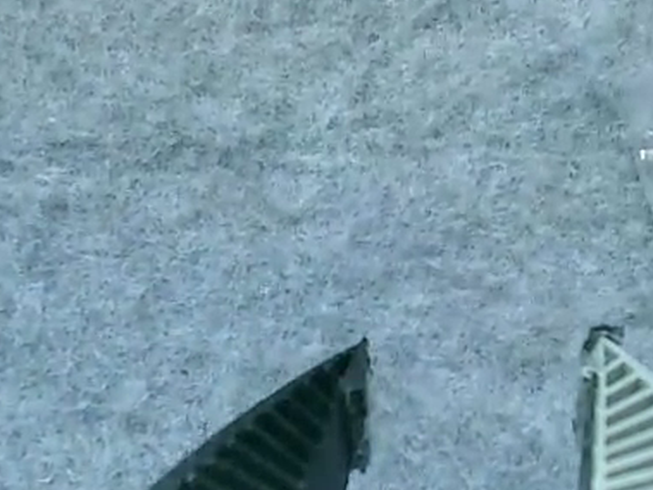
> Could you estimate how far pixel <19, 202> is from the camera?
That's 8.1 in.
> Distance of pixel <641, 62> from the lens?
Pixel <641, 62> sits about 7.1 in away.
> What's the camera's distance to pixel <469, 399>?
Close to 7.0 in.
